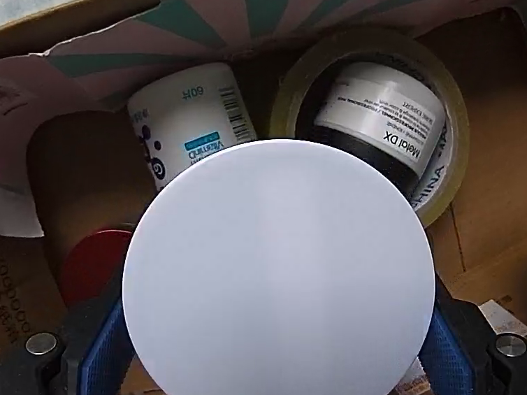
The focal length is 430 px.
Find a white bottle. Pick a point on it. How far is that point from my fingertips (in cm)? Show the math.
Where the fingertips would meet: pixel (276, 262), depth ≈ 13.1 cm
White bottle: pixel (193, 127), depth ≈ 16.4 cm
Forward = object depth − fingertip depth = 16.4 − 13.1 = 3.3 cm
Right of the fingertips ≈ -3.2 cm
Down from the fingertips ≈ -4.4 cm
Distance = √(forward² + right² + down²) = √(3.3² + (-3.2)² + (-4.4)²) = 6.4 cm
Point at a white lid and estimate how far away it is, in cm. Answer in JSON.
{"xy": [277, 289], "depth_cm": 8.4}
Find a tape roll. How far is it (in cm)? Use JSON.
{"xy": [453, 112], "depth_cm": 19.0}
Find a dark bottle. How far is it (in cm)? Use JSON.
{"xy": [379, 127], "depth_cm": 17.1}
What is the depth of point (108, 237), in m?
0.163
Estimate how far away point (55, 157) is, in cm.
19.3
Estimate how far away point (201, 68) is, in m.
0.167
